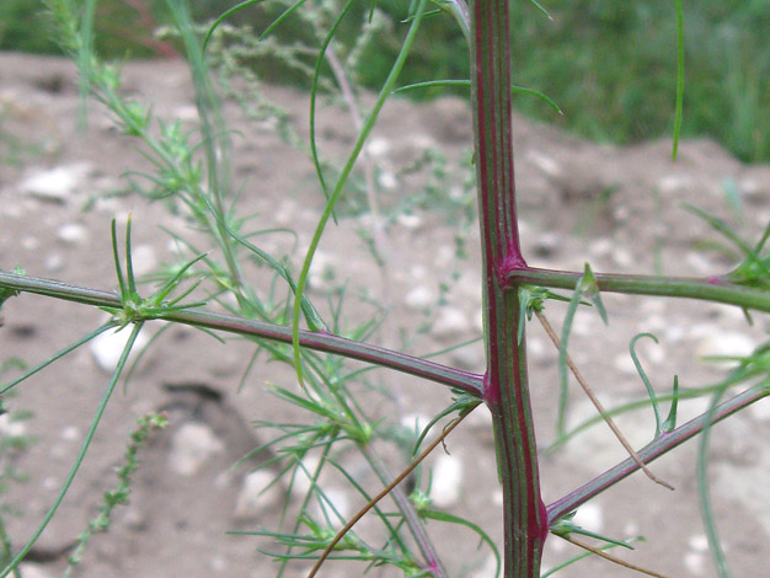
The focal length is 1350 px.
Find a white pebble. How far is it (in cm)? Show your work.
Location: (55, 182)
Edges: (21, 192), (91, 170)
Size in the image = √((91 - 21)² + (192 - 170)²) = 73 px
Physical size ≈ 4.0 cm
Distance = focal length · physical size / size in the image = 1350 · 4.0 / 73 = 74.0 cm
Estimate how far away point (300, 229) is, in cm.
74.5
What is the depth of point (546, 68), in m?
1.002
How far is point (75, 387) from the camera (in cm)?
62.2
